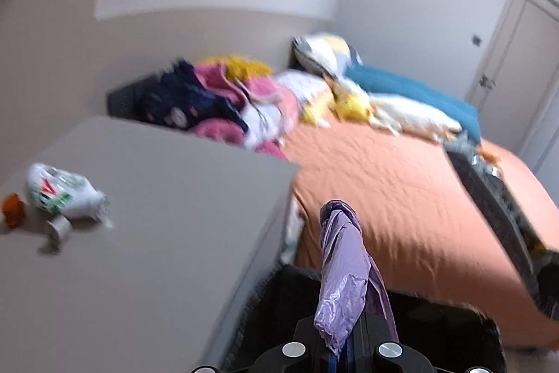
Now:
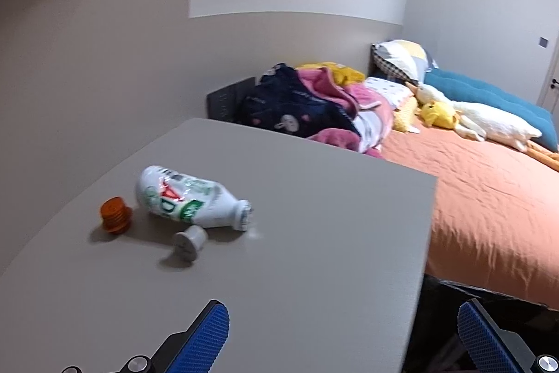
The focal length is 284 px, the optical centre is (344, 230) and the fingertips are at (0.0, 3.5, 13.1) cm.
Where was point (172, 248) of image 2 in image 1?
[47, 237]
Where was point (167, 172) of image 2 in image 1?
[48, 169]
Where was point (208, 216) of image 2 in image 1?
[72, 208]
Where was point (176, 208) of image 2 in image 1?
[51, 202]
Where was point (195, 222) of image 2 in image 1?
[63, 213]
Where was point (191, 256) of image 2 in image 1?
[57, 244]
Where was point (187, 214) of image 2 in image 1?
[58, 207]
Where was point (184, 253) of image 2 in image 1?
[52, 241]
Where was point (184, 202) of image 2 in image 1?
[58, 197]
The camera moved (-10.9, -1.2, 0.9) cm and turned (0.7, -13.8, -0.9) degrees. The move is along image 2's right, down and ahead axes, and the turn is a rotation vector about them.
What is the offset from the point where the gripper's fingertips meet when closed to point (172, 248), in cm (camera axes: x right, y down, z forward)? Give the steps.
In image 1: (47, 237)
Lens distortion: too large to triangulate
Depth by eye: about 26.2 cm
Right of the camera: about -18.3 cm
Down from the camera: about 1.9 cm
From the fingertips = (right, down, depth) - fingertips = (-18.3, 1.9, 26.2) - (0.0, 3.5, 13.1) = (-18.3, -1.6, 13.1) cm
Between the fingers? no
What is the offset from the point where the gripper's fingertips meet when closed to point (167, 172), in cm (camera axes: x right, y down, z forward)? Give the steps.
In image 1: (48, 169)
Lens distortion: too large to triangulate
Depth by eye: about 27.1 cm
Right of the camera: about -20.0 cm
Down from the camera: about -6.5 cm
From the fingertips = (right, down, depth) - fingertips = (-20.0, -6.5, 27.1) - (0.0, 3.5, 13.1) = (-20.0, -10.0, 14.0) cm
Between the fingers? no
